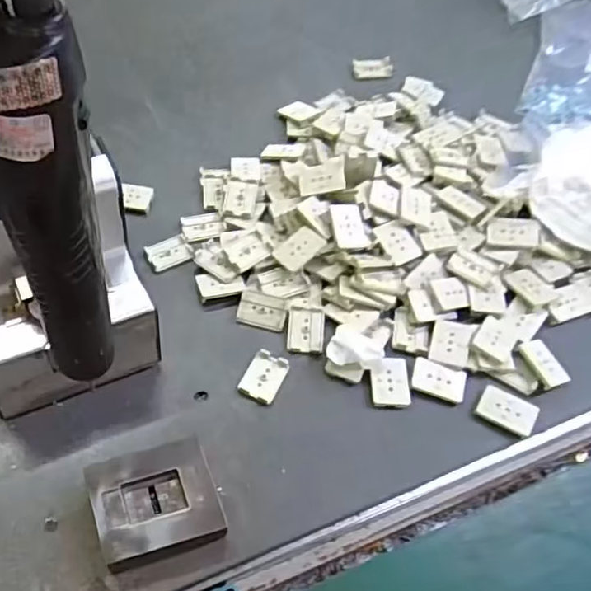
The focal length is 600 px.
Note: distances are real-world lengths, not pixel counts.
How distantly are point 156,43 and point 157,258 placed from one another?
0.954 feet

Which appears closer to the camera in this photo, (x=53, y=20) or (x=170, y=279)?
(x=53, y=20)

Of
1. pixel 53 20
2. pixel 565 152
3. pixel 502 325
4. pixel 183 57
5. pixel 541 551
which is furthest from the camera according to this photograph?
pixel 183 57

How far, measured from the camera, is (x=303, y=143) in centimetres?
59.3

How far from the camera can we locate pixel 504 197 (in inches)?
21.53

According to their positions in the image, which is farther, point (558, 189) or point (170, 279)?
point (558, 189)

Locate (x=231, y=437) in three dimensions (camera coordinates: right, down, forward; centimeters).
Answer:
(-4.8, 10.3, 42.5)

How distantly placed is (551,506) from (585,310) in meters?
0.155

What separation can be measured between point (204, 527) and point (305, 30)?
54.4 cm

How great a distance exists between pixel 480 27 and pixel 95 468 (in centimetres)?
60.9

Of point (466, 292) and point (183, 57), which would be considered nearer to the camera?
point (466, 292)

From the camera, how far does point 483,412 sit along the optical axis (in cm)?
46.5

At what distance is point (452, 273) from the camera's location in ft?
1.714

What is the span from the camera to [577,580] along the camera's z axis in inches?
17.46

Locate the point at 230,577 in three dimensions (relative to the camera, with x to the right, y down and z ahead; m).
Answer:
(-0.043, 0.185, 0.379)

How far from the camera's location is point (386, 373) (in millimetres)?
468

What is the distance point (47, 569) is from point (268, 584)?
0.495 ft

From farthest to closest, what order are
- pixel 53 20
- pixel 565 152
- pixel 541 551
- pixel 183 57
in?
pixel 183 57 > pixel 565 152 > pixel 541 551 > pixel 53 20

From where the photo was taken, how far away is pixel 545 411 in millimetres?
478

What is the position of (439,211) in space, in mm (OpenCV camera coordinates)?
(112, -67, 538)

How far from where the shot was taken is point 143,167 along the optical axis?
21.77 inches

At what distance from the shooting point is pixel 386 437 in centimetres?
45.0

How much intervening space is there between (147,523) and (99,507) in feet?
0.110
